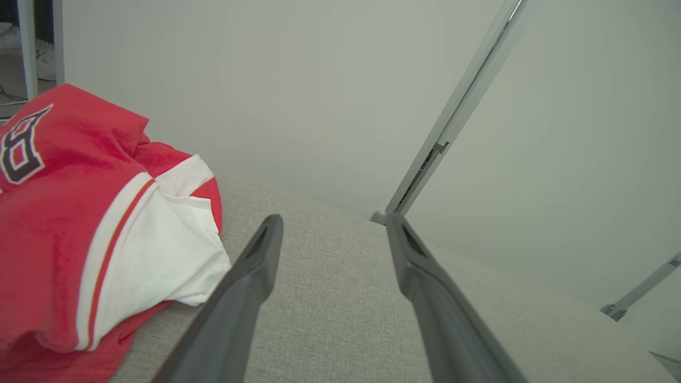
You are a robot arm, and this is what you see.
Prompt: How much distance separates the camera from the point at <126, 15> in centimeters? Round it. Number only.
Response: 56

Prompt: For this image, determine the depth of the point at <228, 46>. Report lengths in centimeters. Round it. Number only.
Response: 59

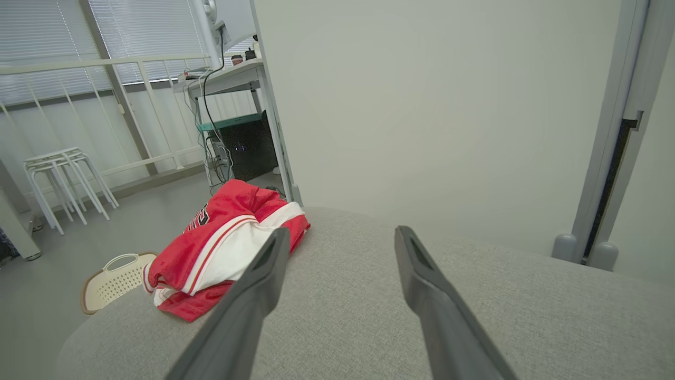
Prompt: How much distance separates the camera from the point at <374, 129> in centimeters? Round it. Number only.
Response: 76

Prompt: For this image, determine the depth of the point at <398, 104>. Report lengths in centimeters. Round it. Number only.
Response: 68

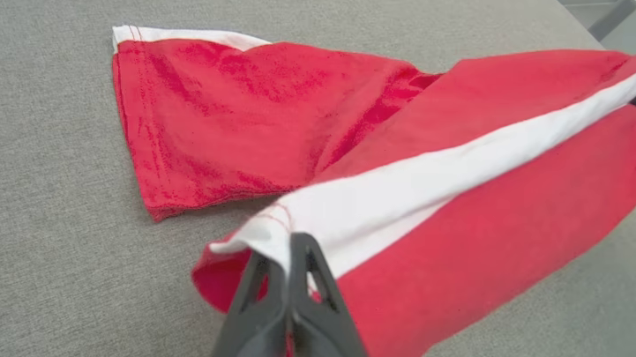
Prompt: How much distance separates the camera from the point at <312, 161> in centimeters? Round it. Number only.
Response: 28

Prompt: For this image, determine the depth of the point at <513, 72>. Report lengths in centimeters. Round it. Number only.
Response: 23

